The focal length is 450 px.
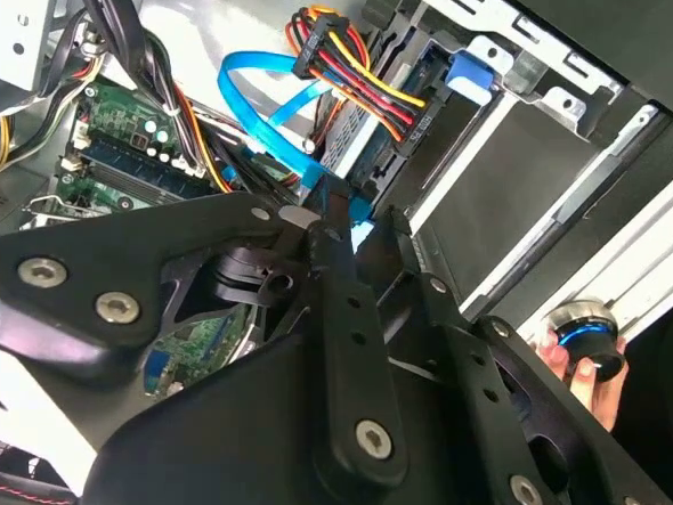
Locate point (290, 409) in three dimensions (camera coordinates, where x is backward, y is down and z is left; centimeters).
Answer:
(-7.0, 2.4, 0.7)

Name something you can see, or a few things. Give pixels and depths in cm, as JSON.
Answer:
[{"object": "disk", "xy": [351, 132], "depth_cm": 20.0}]

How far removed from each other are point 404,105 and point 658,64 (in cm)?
8.1

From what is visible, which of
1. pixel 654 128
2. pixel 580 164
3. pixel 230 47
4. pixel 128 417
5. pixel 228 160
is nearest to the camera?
pixel 128 417

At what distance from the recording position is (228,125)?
10.49 inches

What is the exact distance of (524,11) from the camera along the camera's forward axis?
13.7cm

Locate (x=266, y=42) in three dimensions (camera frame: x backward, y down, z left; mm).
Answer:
(-295, -139, 46)

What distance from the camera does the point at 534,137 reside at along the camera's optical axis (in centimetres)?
24.2

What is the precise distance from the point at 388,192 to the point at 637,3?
101 millimetres

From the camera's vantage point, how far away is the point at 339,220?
0.126 meters

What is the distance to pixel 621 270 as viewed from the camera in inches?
16.32

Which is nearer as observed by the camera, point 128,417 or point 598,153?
point 128,417

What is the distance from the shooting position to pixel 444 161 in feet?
0.602

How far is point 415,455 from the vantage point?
7.3 cm

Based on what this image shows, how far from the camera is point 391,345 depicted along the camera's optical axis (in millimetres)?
119

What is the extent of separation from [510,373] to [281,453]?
0.224 ft

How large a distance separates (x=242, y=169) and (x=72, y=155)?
126 mm

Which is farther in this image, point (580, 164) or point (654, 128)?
point (580, 164)
